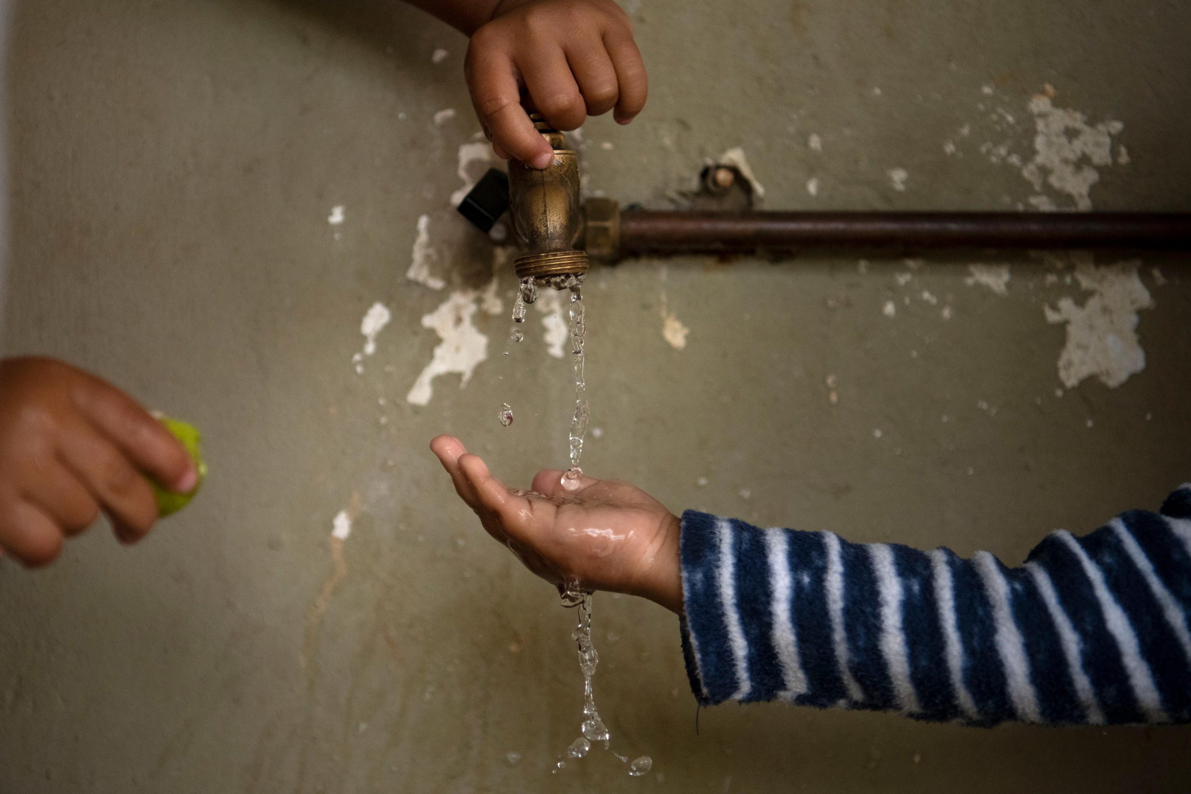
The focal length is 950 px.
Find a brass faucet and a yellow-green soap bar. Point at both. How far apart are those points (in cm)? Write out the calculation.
Brass faucet: pixel (547, 211), depth ~ 46.5 cm
Yellow-green soap bar: pixel (196, 455), depth ~ 38.8 cm
Offset across the image ~ 18.2 cm
Depth offset = 46.5 - 38.8 = 7.7 cm
Distance = sqrt(offset across the image**2 + depth offset**2) = sqrt(18.2**2 + 7.7**2) = 19.8 cm
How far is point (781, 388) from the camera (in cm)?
60.9
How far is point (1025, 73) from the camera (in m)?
0.618
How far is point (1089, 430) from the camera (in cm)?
62.8
